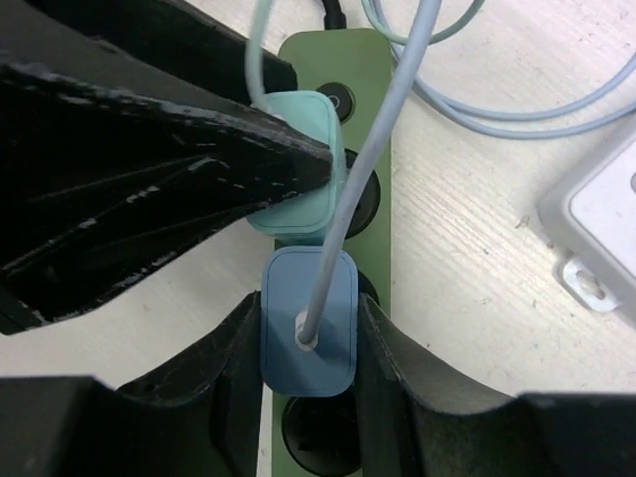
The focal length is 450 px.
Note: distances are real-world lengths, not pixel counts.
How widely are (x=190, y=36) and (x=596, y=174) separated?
0.476 ft

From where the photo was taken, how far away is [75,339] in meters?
0.22

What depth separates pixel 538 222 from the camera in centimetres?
19.2

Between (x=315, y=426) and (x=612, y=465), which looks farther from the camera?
(x=315, y=426)

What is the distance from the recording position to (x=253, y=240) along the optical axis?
8.15 inches

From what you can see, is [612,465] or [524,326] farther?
[524,326]

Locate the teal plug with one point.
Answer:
(302, 125)

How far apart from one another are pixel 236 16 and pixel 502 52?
0.12m

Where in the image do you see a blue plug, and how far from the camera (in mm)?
(306,334), 122 mm

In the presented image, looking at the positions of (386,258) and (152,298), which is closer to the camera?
(386,258)

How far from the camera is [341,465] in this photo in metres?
0.16

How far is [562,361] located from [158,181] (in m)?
0.18

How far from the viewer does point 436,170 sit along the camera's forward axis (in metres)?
0.20

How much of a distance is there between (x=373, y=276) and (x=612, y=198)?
9.1 centimetres

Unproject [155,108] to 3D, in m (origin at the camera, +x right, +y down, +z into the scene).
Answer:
(-0.028, -0.022, 0.076)

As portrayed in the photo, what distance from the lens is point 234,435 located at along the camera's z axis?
0.09m

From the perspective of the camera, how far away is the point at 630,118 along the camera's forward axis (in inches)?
7.07

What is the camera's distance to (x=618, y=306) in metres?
0.19

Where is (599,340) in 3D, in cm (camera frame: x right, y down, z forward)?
(12.0, 4.3, 18.8)
